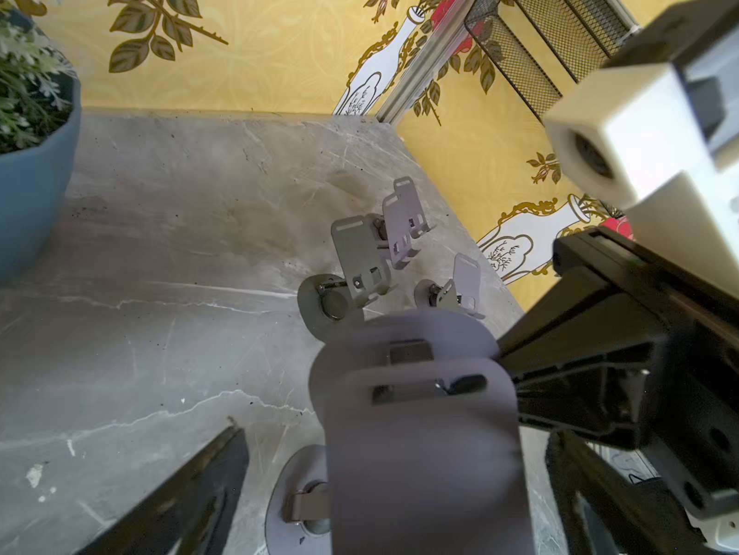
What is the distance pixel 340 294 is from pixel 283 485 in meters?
0.185

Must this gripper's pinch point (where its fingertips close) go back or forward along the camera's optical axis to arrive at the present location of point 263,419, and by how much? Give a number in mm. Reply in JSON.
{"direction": "forward", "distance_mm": 172}

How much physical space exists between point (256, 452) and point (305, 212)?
0.860 feet

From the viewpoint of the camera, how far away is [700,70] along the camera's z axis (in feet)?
0.207

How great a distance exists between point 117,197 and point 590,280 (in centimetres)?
35.5

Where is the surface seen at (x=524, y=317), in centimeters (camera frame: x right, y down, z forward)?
(6.7, 1.6, 12.9)

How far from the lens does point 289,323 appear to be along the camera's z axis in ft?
1.061

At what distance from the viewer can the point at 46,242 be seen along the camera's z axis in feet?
0.793

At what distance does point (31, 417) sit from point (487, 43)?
0.765 m

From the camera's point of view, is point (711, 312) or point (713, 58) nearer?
point (713, 58)

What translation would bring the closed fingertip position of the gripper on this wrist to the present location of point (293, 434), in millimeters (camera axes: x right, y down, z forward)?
(-72, 78, 180)

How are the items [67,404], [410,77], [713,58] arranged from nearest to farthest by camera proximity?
1. [713,58]
2. [67,404]
3. [410,77]

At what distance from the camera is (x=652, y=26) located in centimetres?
7.8

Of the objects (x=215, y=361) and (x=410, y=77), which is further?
(x=410, y=77)

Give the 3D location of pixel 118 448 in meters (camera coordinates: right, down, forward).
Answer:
(-0.159, 0.102, 0.212)

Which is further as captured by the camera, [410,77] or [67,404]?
[410,77]

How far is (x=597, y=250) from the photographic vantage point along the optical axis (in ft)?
0.431

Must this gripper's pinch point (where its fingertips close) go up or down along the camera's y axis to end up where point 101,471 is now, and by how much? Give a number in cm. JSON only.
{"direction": "down", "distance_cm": 6.2}

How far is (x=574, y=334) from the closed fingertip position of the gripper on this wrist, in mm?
75

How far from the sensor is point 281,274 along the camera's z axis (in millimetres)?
346

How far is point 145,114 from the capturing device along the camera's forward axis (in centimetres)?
34.2

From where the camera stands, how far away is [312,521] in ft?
0.831

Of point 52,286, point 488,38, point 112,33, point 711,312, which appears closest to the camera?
point 711,312

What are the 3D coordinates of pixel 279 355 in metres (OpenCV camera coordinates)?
(-0.083, 0.069, 0.301)

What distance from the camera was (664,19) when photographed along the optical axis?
0.076 metres

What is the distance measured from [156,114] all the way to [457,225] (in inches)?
21.02

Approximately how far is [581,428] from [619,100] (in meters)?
0.110
